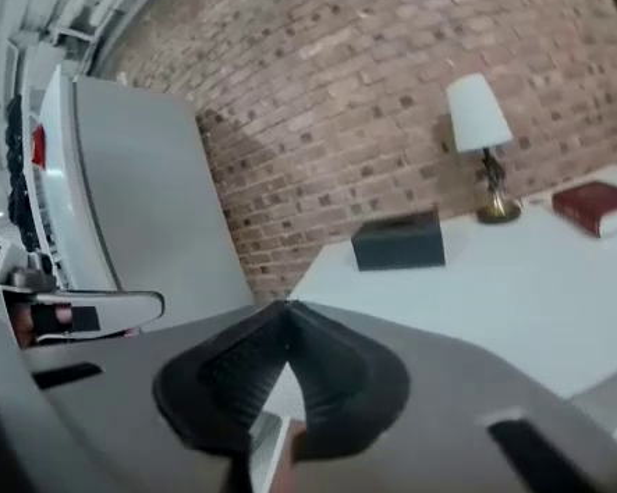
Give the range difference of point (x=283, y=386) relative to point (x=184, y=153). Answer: -37.2 cm.
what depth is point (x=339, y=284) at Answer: 51.9 cm.
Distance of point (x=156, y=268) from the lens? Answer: 53.7 cm.
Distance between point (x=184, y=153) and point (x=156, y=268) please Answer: 43.7 cm.
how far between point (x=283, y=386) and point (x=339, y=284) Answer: 27.7 cm.
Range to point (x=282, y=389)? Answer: 28.3 cm.
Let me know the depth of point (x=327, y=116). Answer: 63.3 cm.
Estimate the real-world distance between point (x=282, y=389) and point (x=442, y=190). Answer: 69.3 cm.
